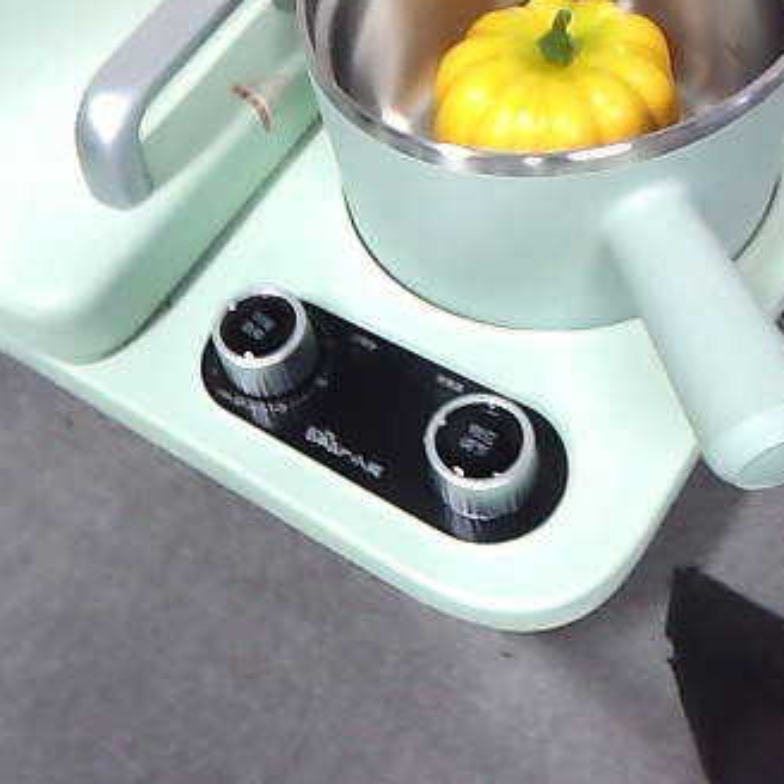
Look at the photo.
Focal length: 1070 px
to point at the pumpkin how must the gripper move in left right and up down 8.7 centimetres right and 2.9 centimetres up
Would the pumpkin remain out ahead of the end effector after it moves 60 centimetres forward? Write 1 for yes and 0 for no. 0
